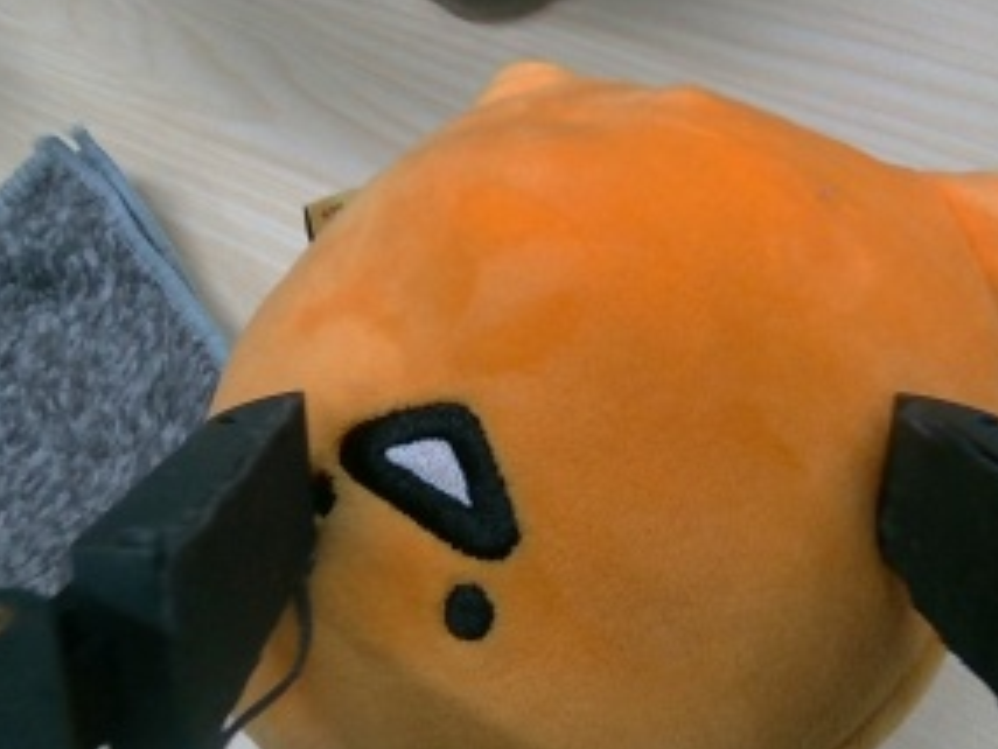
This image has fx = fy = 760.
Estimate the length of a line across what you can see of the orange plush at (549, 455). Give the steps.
True span ~ 8.3 cm
Edges: (233, 366), (877, 549)
Span in the image = sqrt((877 - 233)**2 + (549 - 366)**2) = 669 px
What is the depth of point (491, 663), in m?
0.082
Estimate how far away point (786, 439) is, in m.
0.085
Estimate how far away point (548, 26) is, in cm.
26.9
